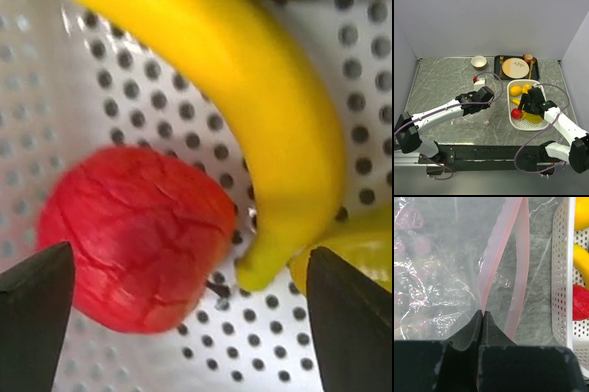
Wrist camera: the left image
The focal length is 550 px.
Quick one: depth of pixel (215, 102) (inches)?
7.1 in
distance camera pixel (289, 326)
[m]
0.229 m
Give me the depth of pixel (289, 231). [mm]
188 mm
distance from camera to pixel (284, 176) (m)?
0.177 m
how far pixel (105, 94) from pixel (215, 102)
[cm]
6.1 cm
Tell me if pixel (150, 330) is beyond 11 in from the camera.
no
